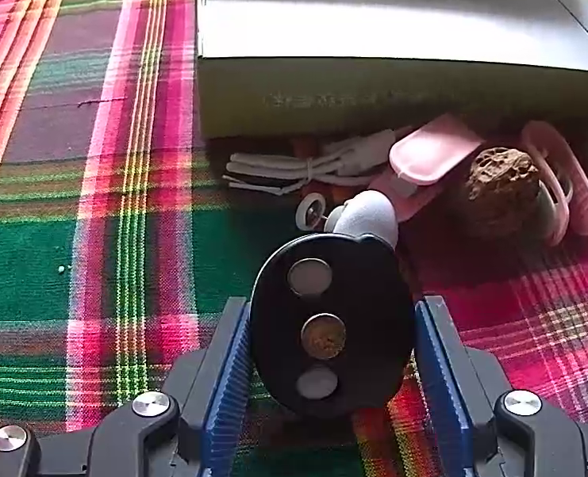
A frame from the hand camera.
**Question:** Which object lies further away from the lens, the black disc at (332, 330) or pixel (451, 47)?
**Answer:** pixel (451, 47)

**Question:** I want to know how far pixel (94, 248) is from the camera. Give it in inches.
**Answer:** 5.7

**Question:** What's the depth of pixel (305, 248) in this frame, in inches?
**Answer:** 4.5

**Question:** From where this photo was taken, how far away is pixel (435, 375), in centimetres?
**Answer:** 9.5

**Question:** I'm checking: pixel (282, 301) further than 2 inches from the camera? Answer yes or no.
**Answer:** Yes.

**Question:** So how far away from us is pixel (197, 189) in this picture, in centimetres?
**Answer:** 16.1

